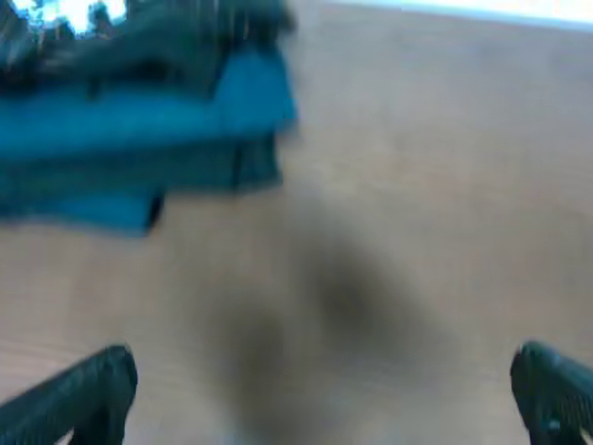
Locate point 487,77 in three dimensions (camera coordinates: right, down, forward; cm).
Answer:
(22.2, -16.9, 45.0)

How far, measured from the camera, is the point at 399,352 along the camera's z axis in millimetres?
274

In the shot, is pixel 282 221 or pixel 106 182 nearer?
pixel 106 182

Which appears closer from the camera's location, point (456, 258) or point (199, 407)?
point (199, 407)

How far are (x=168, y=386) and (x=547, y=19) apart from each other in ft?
2.084

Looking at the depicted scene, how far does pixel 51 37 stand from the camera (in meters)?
0.243

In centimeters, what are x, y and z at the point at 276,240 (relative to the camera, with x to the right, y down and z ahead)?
(-1.6, 1.4, 32.5)

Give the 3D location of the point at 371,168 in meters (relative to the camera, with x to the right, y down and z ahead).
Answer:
(0.070, -0.050, 0.369)

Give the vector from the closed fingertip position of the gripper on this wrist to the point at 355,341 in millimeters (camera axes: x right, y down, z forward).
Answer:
(35, 50, 184)

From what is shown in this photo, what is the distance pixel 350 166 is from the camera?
1.214 feet

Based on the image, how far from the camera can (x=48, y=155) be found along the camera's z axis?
27.1 cm

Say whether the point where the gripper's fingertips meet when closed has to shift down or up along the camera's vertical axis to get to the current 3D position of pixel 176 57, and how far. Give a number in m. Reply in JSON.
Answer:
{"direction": "up", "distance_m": 0.139}

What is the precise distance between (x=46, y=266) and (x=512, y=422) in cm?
34.5

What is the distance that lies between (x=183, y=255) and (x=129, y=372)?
224 mm

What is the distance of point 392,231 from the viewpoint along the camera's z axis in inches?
12.99

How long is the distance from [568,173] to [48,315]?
457 millimetres

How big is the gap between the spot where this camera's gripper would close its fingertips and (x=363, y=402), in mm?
185

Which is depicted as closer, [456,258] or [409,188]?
[456,258]

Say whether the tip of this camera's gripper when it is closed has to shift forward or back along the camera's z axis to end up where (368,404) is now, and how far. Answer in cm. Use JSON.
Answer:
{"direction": "forward", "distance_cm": 16.1}

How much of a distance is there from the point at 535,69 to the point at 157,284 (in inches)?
18.88

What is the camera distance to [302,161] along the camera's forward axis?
0.372m

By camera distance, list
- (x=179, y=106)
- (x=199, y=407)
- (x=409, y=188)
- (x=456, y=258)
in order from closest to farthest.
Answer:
(x=199, y=407) → (x=179, y=106) → (x=456, y=258) → (x=409, y=188)

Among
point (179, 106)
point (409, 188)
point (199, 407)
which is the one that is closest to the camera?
point (199, 407)

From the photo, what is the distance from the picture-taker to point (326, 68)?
0.451 metres

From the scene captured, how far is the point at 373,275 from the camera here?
30.8 centimetres

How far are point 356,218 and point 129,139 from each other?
0.594 feet

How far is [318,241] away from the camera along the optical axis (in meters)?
0.324
